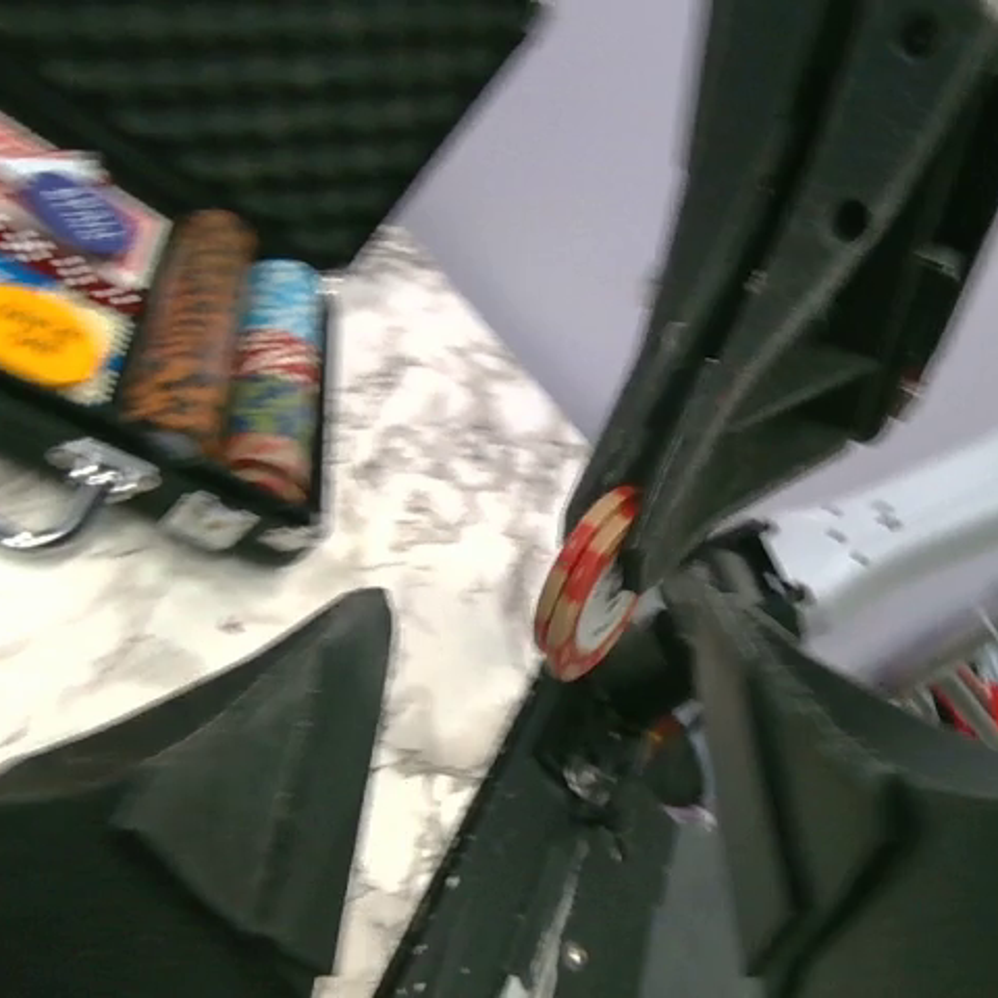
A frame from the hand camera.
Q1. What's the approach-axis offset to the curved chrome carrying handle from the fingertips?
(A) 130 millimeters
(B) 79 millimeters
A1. (A) 130 millimeters

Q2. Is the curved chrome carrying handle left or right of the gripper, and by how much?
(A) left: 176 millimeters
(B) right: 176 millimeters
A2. (A) left: 176 millimeters

